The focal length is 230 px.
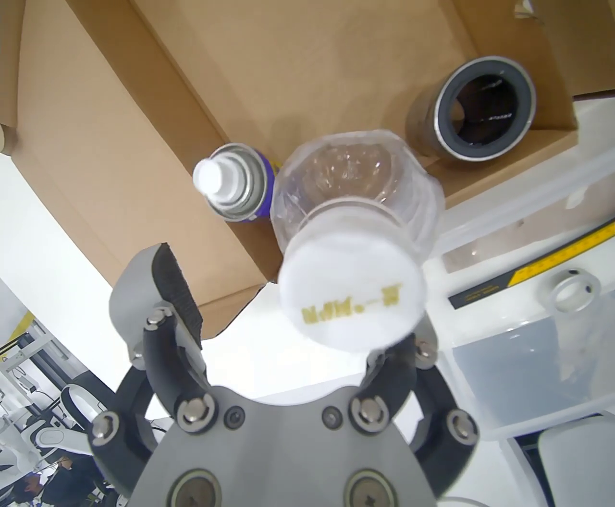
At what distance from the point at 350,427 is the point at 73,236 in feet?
1.341

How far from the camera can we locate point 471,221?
11.1 cm

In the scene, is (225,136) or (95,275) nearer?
(225,136)

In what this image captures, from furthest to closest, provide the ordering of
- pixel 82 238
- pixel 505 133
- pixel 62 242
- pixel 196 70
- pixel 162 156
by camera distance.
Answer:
pixel 62 242
pixel 82 238
pixel 196 70
pixel 162 156
pixel 505 133

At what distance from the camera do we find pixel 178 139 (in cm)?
17.1

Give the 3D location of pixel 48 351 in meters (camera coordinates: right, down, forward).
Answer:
(-2.464, 0.970, 2.140)

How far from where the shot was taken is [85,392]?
1.715 metres

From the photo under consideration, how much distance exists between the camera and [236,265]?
19.7 cm

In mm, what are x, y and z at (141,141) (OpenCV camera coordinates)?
(-113, -87, 170)

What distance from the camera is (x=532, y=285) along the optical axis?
207 mm

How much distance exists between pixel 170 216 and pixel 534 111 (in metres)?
0.251

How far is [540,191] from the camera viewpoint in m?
0.098

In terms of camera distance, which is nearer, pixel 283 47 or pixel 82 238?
pixel 283 47

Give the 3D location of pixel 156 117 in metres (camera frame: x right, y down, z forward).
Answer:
(-0.098, -0.101, 0.162)

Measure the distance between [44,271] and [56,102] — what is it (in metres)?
0.322

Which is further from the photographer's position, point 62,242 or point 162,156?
point 62,242

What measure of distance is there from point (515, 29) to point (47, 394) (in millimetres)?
4368

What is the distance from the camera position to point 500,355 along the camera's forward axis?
0.236m

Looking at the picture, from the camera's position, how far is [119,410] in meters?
0.073

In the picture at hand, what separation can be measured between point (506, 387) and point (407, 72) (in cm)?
29.0

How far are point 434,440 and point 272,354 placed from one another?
27.9 centimetres

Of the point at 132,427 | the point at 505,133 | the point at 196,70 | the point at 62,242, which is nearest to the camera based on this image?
the point at 132,427

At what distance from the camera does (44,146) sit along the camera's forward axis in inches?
9.16
